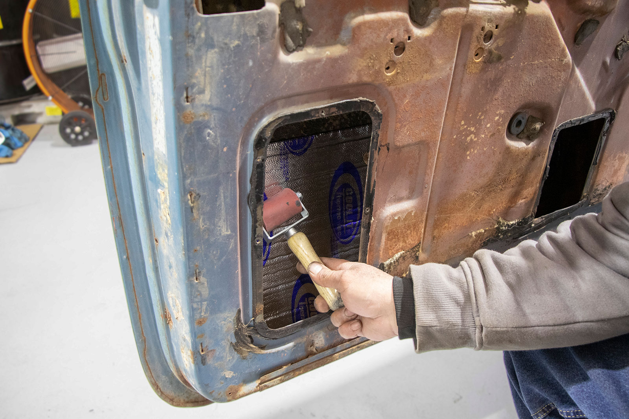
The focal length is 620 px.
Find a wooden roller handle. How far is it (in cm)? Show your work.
Position in the image: (306, 260)
Edges: (294, 234), (338, 308)
Apparent size = sqrt((338 - 294)^2 + (308 - 234)^2) = 86 px
True size: about 11.2 cm
Depth = focal length * true size / apparent size = 620 * 11.2 / 86 = 80.7 cm
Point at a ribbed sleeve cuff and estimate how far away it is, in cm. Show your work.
Position in the image: (442, 308)
Edges: (433, 263), (450, 348)
Apparent size = sqrt((450 - 433)^2 + (348 - 263)^2) = 87 px
True size: about 10.2 cm
Depth = focal length * true size / apparent size = 620 * 10.2 / 87 = 72.7 cm
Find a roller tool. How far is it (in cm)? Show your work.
Position in the image: (294, 236)
Edges: (273, 195), (336, 308)
Apparent size = sqrt((336 - 273)^2 + (308 - 195)^2) = 129 px
True size: about 15.9 cm
Depth = focal length * true size / apparent size = 620 * 15.9 / 129 = 76.4 cm
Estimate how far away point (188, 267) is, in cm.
70.3
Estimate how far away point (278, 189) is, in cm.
76.3
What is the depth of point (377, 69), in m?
0.706
